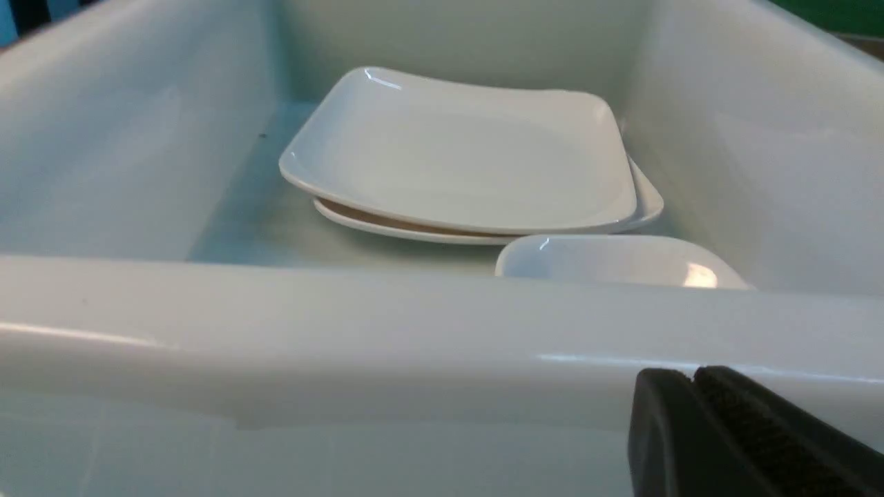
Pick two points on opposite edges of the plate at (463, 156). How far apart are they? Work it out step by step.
Actual size ~ 25.1 cm
Opposite edges: (292, 140), (652, 185)
Size in pixels = sqrt((652 - 292)**2 + (185 - 140)**2) = 363 px
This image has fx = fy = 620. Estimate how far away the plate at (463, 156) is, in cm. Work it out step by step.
Distance = focal length * actual size / size in pixels = 620 * 25.1 / 363 = 42.9 cm
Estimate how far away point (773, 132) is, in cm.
36.7
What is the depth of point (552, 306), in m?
0.142
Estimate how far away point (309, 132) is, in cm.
43.3
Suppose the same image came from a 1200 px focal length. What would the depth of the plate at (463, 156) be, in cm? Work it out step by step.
Distance = focal length * actual size / size in pixels = 1200 * 25.1 / 363 = 83.0 cm
